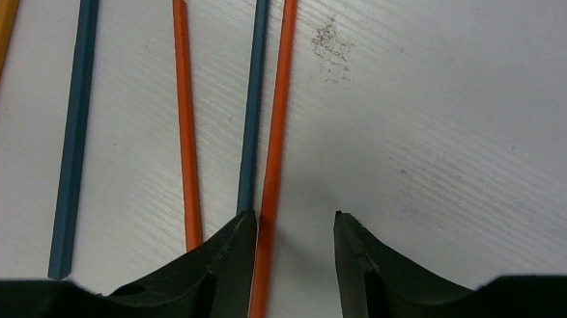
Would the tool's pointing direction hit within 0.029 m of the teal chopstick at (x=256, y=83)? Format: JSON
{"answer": false}

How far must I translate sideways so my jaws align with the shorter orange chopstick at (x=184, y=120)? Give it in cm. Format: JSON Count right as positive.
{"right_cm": -4.3}

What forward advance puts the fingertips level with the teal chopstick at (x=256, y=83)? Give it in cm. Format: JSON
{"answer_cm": 3.8}

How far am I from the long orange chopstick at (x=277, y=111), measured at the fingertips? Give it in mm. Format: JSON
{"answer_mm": 43}

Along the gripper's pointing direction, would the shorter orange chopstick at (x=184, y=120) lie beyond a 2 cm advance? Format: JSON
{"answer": true}

